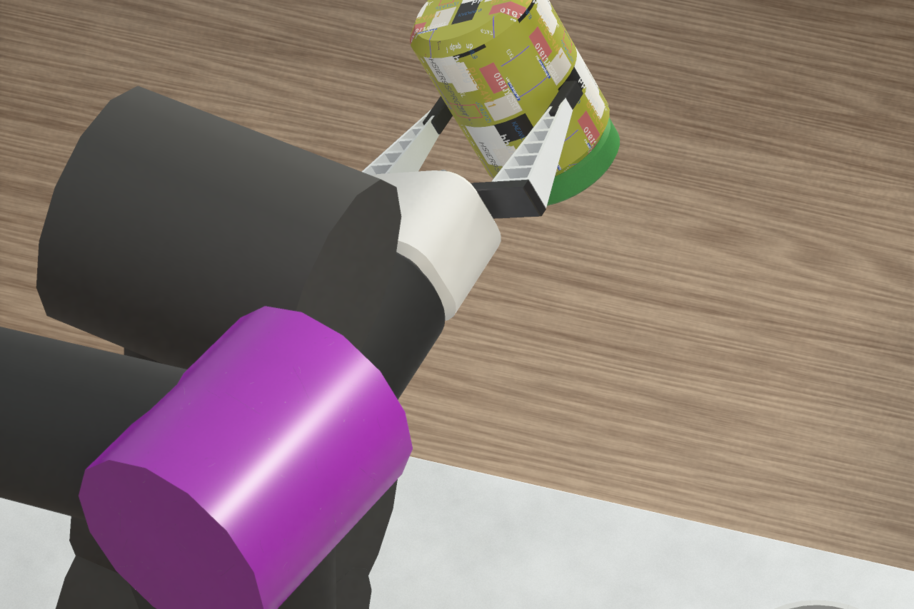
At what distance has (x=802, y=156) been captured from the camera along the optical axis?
2943mm

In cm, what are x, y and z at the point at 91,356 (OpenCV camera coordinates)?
(-12.6, 1.8, 106.6)

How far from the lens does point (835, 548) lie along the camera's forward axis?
8.631 ft

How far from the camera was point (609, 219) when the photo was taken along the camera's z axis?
2.879 m

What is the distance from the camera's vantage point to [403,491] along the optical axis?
65.86 inches

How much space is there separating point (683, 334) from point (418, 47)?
1.309 m

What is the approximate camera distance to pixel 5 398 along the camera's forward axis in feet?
3.479

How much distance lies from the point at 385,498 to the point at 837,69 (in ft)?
5.630

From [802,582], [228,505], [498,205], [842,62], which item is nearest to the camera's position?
[228,505]

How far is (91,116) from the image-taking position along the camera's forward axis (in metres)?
2.945

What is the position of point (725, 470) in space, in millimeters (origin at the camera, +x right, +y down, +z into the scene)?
(233, 144, 2683)

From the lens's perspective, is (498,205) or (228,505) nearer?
(228,505)

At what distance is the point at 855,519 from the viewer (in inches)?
104.41

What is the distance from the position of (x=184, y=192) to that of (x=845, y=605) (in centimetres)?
45.8

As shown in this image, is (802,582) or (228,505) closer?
(228,505)

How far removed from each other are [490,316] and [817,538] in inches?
14.57

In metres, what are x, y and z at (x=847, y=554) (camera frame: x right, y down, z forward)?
(0.332, 0.213, 2.626)

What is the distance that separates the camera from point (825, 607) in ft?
4.904

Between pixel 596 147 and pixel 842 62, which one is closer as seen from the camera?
pixel 596 147

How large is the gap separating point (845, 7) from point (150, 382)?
2.122 m

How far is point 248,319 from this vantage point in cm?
105.5

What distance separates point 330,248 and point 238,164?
0.169 ft

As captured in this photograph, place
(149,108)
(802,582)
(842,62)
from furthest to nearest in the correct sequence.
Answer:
1. (842,62)
2. (802,582)
3. (149,108)
